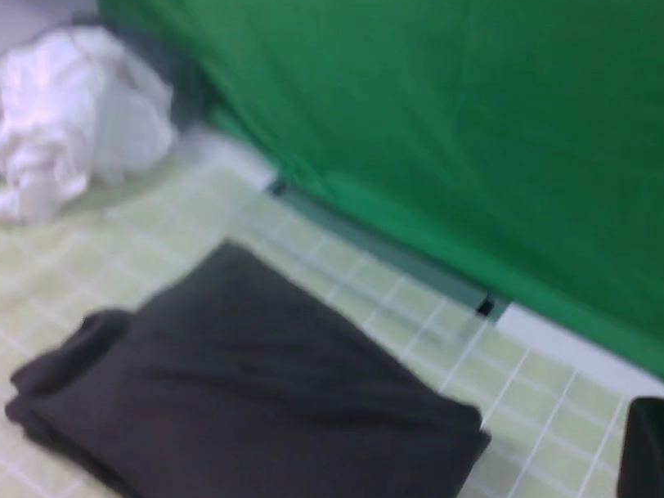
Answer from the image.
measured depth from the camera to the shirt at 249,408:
59.1 centimeters
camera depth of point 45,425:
60.5 centimeters
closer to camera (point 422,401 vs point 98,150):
point 422,401
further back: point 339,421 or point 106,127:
point 106,127
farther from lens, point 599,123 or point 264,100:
point 264,100
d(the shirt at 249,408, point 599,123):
36.2 centimeters
